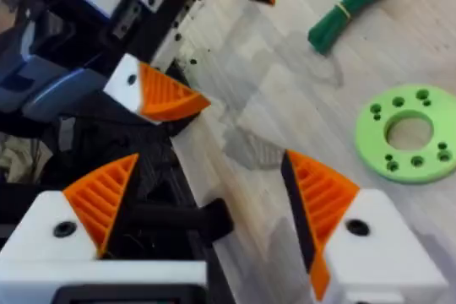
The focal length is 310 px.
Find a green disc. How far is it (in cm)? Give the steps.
Pixel: (414, 100)
Endpoints: (411, 84), (411, 181)
Span in the image = 181 - 84 = 97 px
Physical span ≈ 9.0 cm
Depth = focal length × physical span / span in the image = 310 × 9.0 / 97 = 28.8 cm
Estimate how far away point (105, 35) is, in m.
0.278
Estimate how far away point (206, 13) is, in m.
0.504
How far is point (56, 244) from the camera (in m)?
0.137
